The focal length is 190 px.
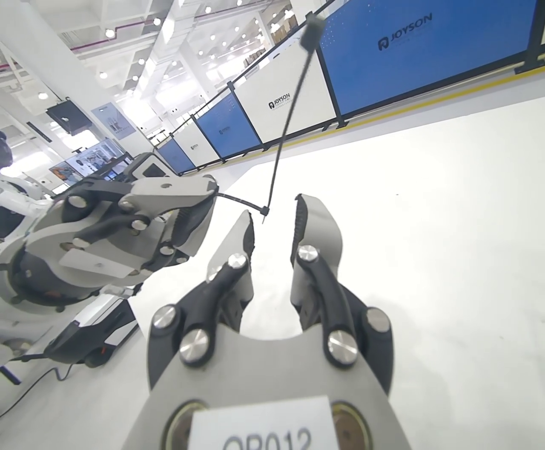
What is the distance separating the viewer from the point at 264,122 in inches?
104.68

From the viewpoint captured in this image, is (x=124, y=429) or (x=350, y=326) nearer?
(x=350, y=326)

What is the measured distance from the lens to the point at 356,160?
408 mm

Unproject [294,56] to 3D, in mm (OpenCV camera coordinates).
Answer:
(77, -1539, 1900)

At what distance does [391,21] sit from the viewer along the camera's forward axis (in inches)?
52.65

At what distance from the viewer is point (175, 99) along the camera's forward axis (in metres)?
4.707

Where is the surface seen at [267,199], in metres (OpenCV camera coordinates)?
(-0.047, -0.027, 0.459)

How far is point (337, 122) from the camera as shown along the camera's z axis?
2123 millimetres

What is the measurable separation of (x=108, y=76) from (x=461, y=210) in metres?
6.111

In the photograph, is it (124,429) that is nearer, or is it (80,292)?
(80,292)

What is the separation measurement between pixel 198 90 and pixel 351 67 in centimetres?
462.8

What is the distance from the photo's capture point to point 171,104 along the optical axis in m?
4.703

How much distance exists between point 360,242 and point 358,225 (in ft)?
0.104

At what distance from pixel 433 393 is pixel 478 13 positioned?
6.166 feet

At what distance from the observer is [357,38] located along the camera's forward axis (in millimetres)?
1518

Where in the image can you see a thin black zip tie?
(280, 145)

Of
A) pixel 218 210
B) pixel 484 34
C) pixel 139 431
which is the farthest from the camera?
pixel 484 34

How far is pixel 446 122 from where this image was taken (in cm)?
36.5
